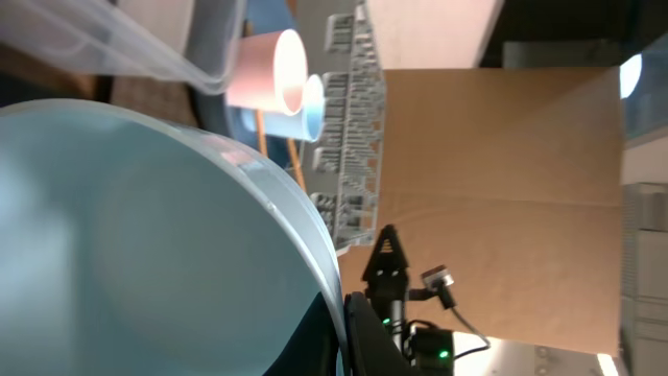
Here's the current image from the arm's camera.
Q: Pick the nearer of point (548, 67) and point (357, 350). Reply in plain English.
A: The nearer one is point (357, 350).
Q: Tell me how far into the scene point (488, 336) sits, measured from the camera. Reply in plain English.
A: Approximately 39.1 inches.
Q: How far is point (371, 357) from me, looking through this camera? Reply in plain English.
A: 2.4 inches or so.
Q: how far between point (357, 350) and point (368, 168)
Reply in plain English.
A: Best guess: 35.6 inches.
